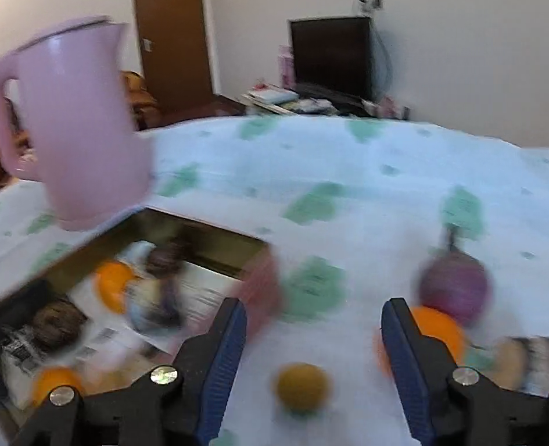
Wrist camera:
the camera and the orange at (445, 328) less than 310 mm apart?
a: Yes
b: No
a: Yes

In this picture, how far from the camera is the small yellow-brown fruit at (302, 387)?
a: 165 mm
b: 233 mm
a: 165 mm

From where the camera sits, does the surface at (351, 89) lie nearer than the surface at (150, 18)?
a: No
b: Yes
b: Yes

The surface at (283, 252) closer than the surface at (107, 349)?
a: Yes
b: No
b: No

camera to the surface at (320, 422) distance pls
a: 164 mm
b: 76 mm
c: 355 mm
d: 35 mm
a: 164 mm

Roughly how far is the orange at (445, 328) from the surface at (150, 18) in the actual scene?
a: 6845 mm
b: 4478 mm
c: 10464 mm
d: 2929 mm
b: 4478 mm

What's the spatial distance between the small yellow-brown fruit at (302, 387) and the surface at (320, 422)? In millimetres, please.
23 mm

